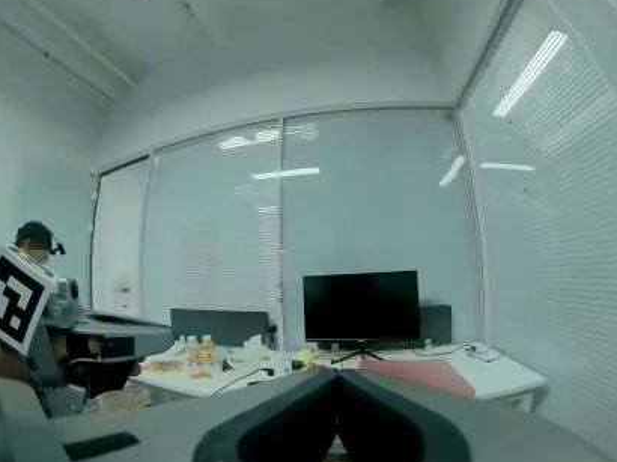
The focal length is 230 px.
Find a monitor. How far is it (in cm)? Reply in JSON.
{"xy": [360, 306], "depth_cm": 117.5}
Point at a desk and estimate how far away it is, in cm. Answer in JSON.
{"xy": [500, 375], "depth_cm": 79.5}
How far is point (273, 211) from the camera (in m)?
1.440
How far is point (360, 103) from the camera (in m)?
1.370
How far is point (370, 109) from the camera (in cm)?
137.4
